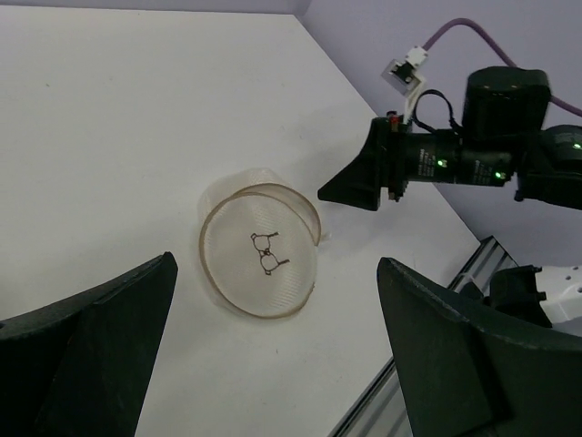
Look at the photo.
In terms of distance from the camera, by what margin does the spot at (x=20, y=68) exceed the spot at (x=426, y=411) (inches)?
Approx. 13.7 inches.

depth check: the spot at (x=223, y=301) beyond the spot at (x=267, y=25)?
No.

Report the depth value at the spot at (x=455, y=14). Give it in inches.
Approx. 27.0 inches.

Estimate the distance from the camera to the spot at (x=49, y=280). Give it in inches.
Approx. 13.7 inches.

depth from camera for the spot at (x=200, y=411)
Give it in inches.
Approx. 14.0 inches.

